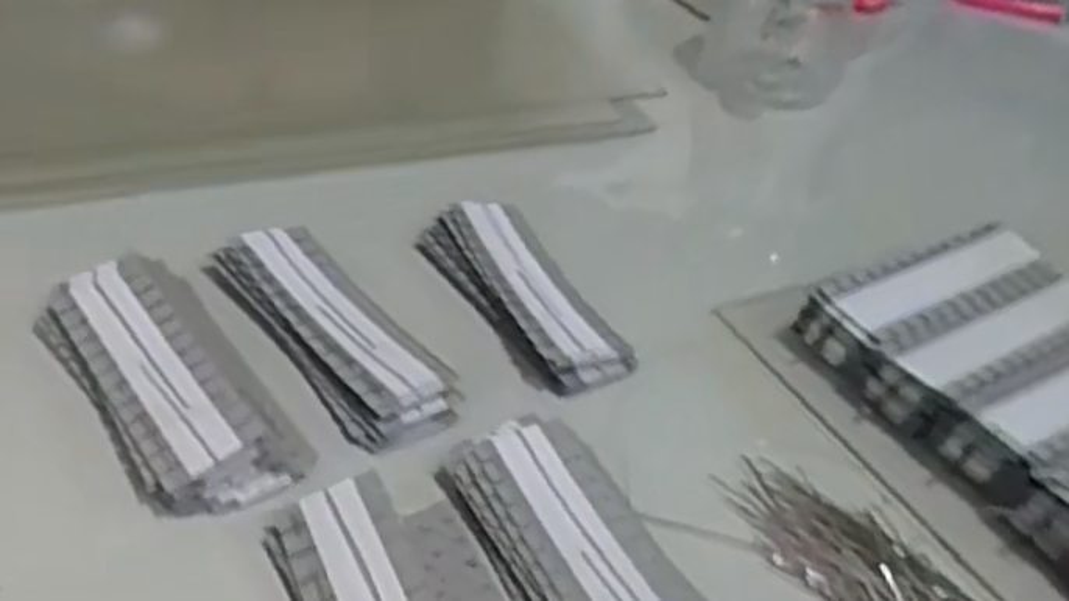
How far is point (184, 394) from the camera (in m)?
0.42
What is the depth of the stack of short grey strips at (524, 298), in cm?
50.7
